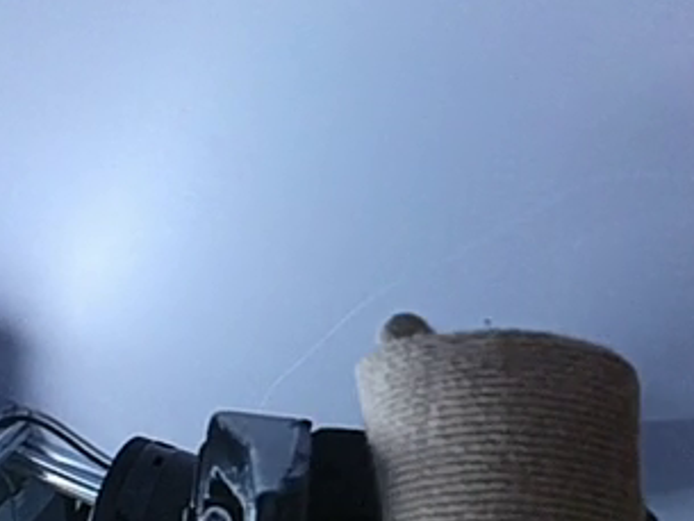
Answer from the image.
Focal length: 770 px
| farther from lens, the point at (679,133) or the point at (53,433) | The point at (53,433) |
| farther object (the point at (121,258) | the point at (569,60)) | The point at (121,258) |
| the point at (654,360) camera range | 54 cm |
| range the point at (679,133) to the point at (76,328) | 52 cm |
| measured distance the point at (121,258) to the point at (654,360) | 43 cm |
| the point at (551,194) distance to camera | 52 cm |
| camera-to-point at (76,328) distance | 67 cm |
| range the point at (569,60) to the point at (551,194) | 9 cm |
